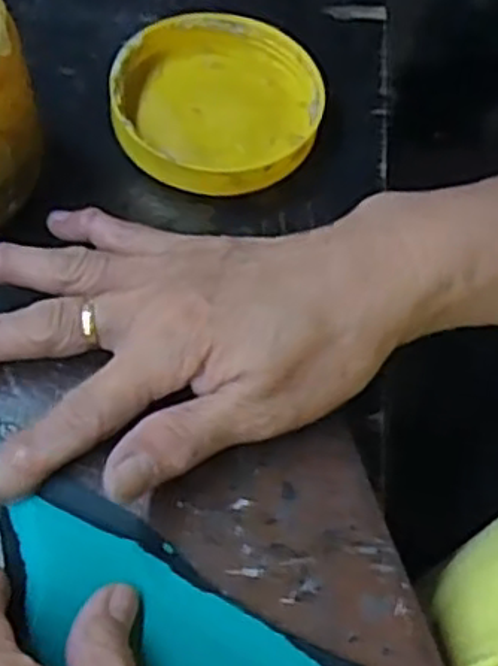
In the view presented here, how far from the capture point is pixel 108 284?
312 mm

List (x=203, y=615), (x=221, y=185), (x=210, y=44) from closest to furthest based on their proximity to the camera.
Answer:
(x=203, y=615) < (x=221, y=185) < (x=210, y=44)

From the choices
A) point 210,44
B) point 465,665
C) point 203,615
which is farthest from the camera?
point 210,44

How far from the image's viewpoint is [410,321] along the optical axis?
0.29 meters

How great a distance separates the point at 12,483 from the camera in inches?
11.13

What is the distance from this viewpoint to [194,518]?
0.29 meters

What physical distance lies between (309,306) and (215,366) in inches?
1.43

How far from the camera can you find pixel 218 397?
0.923 ft

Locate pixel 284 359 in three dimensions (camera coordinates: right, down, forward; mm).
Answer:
(11, 9, 277)

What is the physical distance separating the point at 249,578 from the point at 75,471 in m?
0.07

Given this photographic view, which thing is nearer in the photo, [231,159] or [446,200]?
[446,200]

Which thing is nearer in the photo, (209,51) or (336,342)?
(336,342)

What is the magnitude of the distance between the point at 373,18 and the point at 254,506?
26.5cm

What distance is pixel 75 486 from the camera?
11.52 inches

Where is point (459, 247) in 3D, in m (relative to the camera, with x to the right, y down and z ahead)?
(0.069, -0.028, 0.293)

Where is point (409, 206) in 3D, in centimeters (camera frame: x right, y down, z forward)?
(5.6, -4.4, 31.1)

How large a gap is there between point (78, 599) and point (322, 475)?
0.311ft

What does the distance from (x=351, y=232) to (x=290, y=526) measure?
10.4 centimetres

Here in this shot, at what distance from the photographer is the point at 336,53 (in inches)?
16.88

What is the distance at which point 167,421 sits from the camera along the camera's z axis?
27.5 cm

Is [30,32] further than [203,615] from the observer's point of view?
Yes

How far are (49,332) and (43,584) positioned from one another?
8.7 centimetres

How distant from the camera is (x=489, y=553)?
33.4 centimetres
